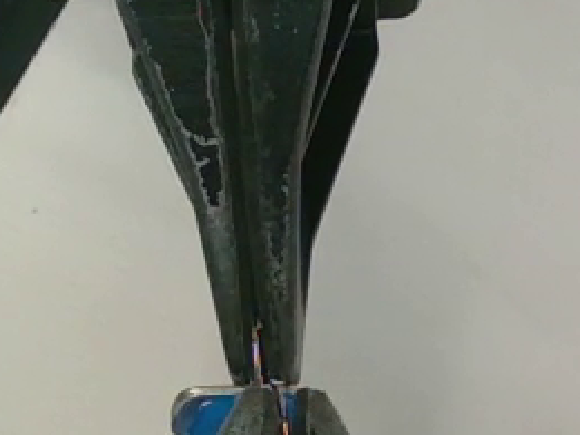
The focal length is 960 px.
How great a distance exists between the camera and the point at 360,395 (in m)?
0.401

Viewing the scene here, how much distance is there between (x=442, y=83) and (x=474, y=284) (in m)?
0.133

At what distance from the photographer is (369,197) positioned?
1.546 ft

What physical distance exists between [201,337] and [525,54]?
0.306m

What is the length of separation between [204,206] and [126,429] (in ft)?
0.713

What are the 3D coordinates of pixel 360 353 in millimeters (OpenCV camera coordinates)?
(31, 60, 415)

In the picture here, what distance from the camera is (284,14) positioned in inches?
5.79

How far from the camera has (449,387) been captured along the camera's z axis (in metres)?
0.423

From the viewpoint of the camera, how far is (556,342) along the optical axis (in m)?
0.464

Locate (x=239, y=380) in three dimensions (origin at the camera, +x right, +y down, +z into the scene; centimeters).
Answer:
(-0.9, 2.8, 16.5)

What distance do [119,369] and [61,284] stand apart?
4.2 cm

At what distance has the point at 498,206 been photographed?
1.649 feet

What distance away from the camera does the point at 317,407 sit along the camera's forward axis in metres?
0.133

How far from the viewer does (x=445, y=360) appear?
1.414 ft

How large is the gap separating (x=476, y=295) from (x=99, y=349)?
18.8 cm

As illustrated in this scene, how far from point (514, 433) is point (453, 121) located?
183 millimetres

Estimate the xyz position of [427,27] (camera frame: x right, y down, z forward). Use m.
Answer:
(0.080, -0.109, 0.568)

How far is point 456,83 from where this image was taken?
54.8 centimetres
